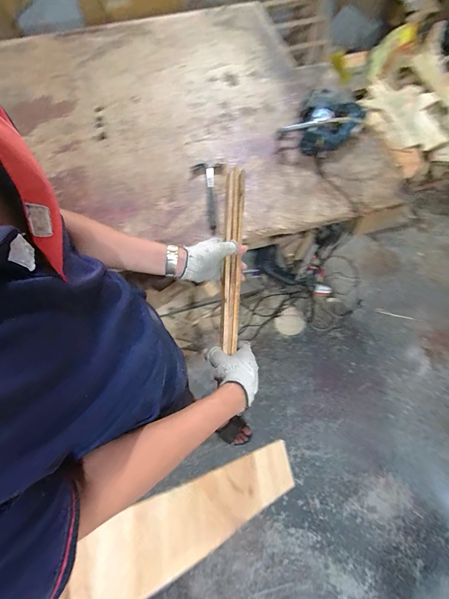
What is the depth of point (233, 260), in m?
0.57
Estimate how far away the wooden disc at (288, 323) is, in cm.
148.3
